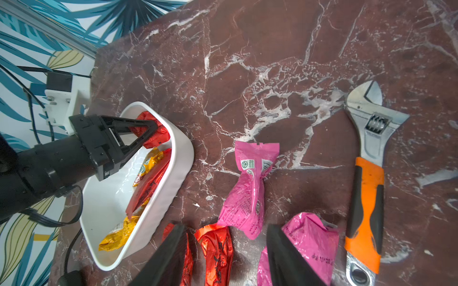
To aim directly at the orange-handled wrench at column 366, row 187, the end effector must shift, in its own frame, down.
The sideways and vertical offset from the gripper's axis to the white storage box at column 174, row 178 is 8.0cm to the left and 7.0cm down.
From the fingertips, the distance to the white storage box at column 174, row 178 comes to 17.0cm.
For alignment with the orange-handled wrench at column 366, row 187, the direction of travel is right.
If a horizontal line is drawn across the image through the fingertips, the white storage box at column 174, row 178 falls above it.
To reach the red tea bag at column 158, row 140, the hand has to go left.
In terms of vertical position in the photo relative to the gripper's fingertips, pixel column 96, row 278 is further down.
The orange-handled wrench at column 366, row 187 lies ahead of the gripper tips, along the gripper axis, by 6.7cm.
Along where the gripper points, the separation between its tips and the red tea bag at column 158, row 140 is 18.2cm.
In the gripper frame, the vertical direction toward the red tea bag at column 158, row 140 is down.
